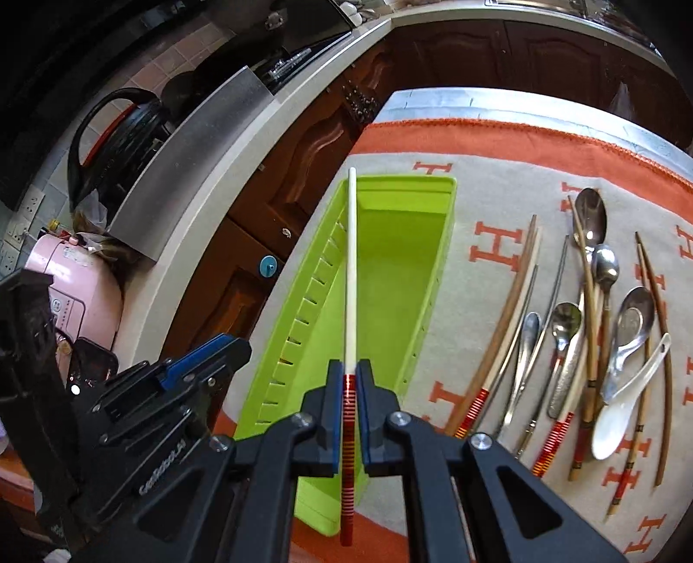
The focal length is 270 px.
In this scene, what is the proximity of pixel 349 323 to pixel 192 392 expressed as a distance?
0.288 feet

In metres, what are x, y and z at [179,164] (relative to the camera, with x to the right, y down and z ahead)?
(-0.237, -0.189, 0.283)

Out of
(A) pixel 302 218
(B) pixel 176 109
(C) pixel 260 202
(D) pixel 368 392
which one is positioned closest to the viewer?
(D) pixel 368 392

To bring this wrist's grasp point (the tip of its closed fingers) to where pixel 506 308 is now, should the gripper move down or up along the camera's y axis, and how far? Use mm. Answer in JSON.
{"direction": "up", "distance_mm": 28}

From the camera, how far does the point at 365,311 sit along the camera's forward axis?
238 mm

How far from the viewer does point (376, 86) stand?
1.739ft

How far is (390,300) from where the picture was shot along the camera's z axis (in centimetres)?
23.1

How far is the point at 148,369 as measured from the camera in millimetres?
135

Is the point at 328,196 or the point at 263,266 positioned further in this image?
the point at 263,266

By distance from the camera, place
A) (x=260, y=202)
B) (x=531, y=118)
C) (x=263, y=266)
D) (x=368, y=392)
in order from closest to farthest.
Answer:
(x=368, y=392) < (x=531, y=118) < (x=260, y=202) < (x=263, y=266)

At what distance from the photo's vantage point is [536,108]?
0.238 m

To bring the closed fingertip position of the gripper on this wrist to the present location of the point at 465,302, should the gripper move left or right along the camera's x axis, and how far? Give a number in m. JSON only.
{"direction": "right", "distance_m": 0.095}

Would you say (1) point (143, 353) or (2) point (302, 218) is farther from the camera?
(2) point (302, 218)

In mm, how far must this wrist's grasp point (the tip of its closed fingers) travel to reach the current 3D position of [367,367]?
18

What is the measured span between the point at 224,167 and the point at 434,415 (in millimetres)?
383

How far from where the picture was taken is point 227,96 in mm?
298

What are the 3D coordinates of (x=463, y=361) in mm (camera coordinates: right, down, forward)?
(89, 49, 186)

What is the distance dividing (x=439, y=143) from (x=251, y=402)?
0.357 metres

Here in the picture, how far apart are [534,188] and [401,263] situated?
167mm

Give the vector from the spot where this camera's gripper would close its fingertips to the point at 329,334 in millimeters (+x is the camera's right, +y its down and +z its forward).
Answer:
(-18, -3, 116)

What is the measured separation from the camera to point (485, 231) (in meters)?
0.216

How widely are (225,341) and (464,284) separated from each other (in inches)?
7.43

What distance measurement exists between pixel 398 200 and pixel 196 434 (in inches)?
9.95

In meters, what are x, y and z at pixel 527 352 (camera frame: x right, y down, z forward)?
(0.136, 0.041, 0.164)

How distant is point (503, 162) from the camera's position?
23.0 cm

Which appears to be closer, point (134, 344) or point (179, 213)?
point (134, 344)

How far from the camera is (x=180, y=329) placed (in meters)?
0.320
